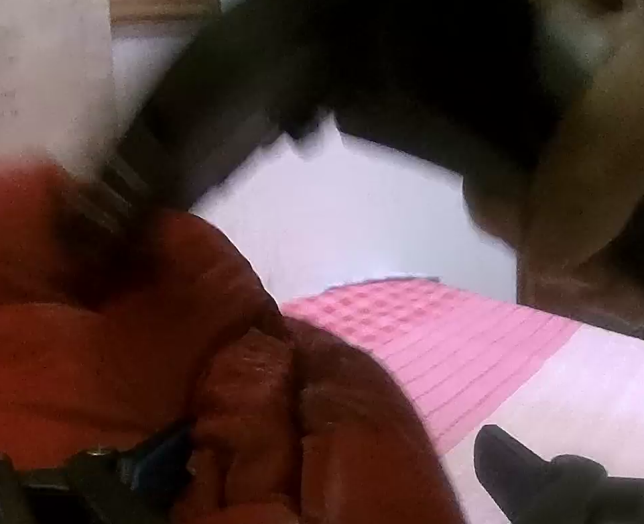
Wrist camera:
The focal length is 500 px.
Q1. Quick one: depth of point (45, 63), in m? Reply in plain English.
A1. Point (45, 63) is at a depth of 0.381 meters.

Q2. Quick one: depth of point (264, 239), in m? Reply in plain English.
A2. Point (264, 239) is at a depth of 0.582 meters.

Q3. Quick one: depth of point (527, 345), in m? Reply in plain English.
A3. Point (527, 345) is at a depth of 0.431 meters.

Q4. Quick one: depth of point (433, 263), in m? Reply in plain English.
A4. Point (433, 263) is at a depth of 0.772 meters.

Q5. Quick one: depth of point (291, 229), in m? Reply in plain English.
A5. Point (291, 229) is at a depth of 0.601 meters.

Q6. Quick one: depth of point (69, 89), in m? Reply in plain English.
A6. Point (69, 89) is at a depth of 0.403 meters.

